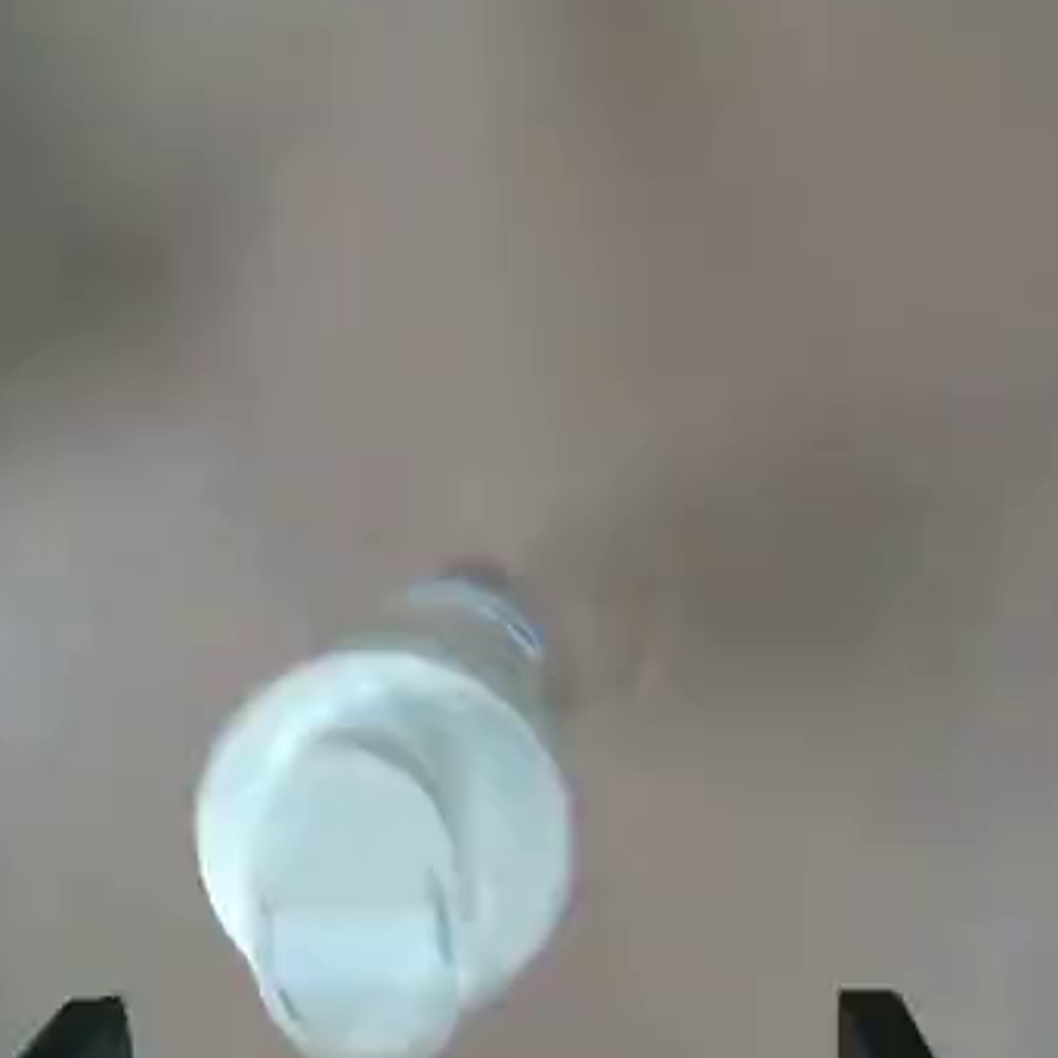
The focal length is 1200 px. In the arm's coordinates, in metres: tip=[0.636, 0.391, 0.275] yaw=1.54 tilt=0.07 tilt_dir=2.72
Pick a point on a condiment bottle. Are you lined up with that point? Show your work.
Condiment bottle: at (388, 836)
Where the gripper would land: (509, 834)
Offset right in the picture: about -0.021 m
Offset up in the picture: about 0.004 m
Picture right, in the arm's axes = (cos(yaw), sin(yaw)) = (cos(1.54), sin(1.54)) = (0.031, 1.000)
Picture up, in the arm's axes = (-sin(yaw), cos(yaw)) = (-1.000, 0.031)
Move = offset right * picture right + offset up * picture up = -0.021 * (0.031, 1.000) + 0.004 * (-1.000, 0.031) = (-0.005, -0.021) m
Target = tip + move = (0.636, 0.391) + (-0.005, -0.021) = (0.631, 0.370) m
Distance to move = sqrt((-0.005)^2 + (-0.021)^2) = 0.022 m
Lined up (within 0.02 m)? 0.022 >= 0.02, so no
